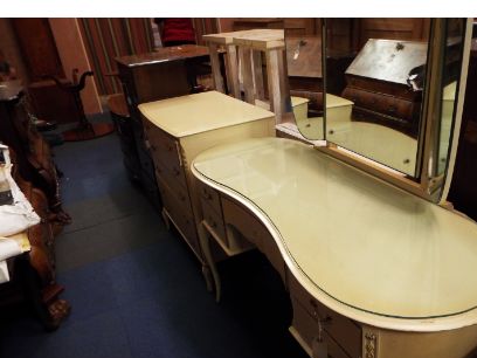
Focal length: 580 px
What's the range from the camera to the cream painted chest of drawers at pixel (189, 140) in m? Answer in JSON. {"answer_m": 2.85}
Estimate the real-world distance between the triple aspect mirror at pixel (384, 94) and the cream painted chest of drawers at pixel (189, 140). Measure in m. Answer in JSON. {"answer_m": 1.08}
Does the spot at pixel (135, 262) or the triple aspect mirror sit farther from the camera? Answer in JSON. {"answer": "spot at pixel (135, 262)"}
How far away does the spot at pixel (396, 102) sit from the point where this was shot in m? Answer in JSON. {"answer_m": 2.08}
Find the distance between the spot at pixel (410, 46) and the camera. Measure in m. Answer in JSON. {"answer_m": 2.00}
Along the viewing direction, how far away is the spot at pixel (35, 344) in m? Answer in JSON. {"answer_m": 2.99}
